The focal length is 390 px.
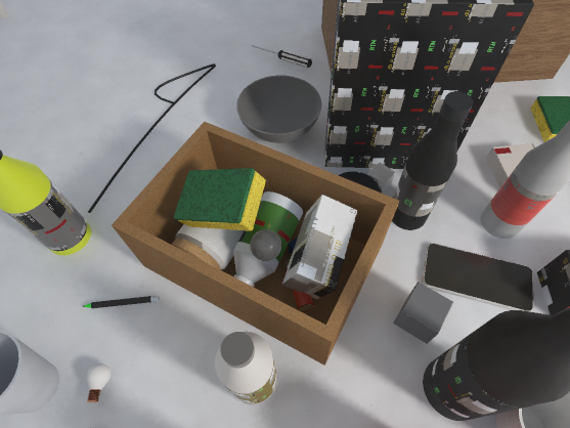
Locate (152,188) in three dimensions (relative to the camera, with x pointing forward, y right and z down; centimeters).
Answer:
(51.2, -17.2, -3.2)

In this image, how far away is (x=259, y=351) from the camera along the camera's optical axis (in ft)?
1.24

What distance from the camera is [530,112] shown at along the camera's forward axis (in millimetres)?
735

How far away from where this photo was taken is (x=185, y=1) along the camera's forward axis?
3.151 ft

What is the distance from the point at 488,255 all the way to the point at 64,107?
806 mm

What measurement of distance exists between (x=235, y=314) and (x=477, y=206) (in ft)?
1.37

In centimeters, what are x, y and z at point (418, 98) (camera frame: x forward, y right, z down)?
(54.2, 18.4, -15.9)

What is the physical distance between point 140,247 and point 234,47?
0.55 meters

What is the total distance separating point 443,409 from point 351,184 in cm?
28.9

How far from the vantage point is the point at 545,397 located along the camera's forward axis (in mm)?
303

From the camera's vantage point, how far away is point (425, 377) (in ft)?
1.58

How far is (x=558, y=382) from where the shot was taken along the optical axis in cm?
29.1

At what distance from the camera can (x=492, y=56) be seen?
1.579 feet

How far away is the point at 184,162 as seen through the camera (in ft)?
1.80

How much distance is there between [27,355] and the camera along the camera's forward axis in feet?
1.41

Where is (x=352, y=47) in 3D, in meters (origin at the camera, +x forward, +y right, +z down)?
(0.482, 0.083, -0.203)

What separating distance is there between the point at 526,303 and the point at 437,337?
135 mm
